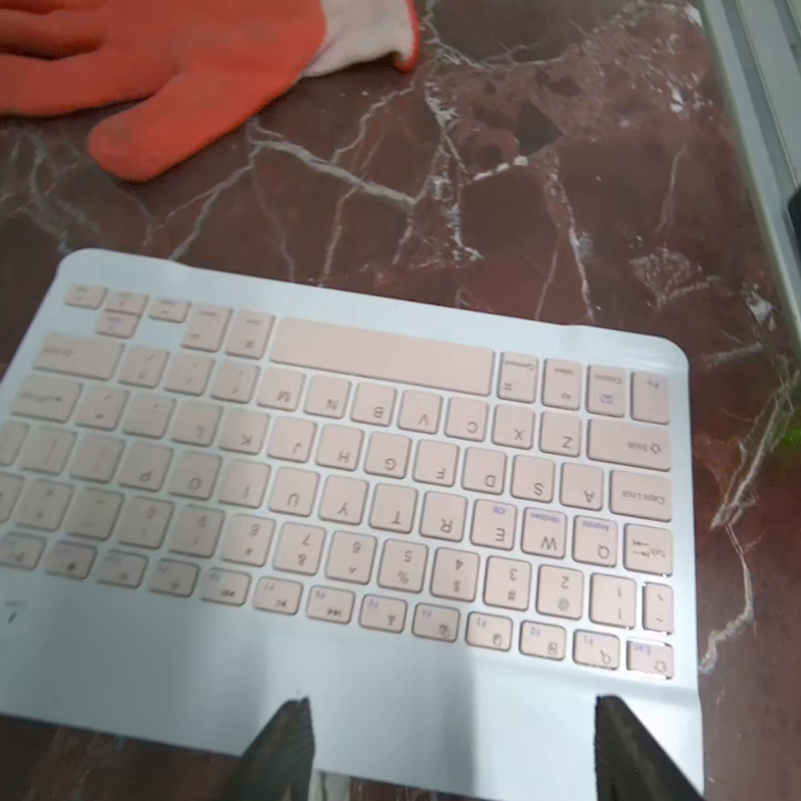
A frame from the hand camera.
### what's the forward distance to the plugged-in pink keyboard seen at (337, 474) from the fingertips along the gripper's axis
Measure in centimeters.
8.3 centimeters

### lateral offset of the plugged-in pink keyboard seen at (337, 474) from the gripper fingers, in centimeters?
3.9 centimeters left

